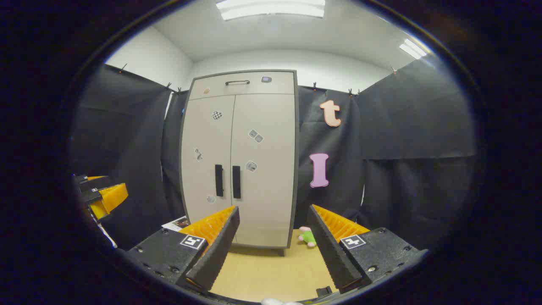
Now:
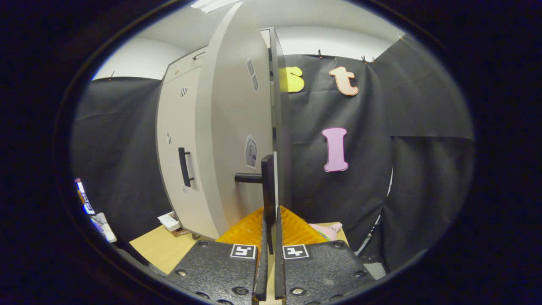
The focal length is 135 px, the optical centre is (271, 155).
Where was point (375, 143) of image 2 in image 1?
[351, 165]
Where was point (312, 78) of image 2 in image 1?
[305, 110]
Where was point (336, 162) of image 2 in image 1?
[319, 180]
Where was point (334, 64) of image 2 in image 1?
[325, 97]
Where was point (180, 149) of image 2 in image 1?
[217, 165]
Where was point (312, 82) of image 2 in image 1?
[305, 113]
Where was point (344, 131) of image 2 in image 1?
[326, 156]
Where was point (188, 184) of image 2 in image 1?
[221, 194]
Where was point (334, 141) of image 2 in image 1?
[318, 163]
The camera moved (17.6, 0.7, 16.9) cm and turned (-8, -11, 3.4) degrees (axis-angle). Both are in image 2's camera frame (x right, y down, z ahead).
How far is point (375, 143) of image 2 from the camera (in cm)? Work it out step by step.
Match in image 1: (351, 165)
Lens distortion: too large to triangulate
Estimated depth ≈ 76.8 cm
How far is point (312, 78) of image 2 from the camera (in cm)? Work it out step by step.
Match in image 1: (305, 110)
Lens distortion: too large to triangulate
Estimated depth ≈ 79.6 cm
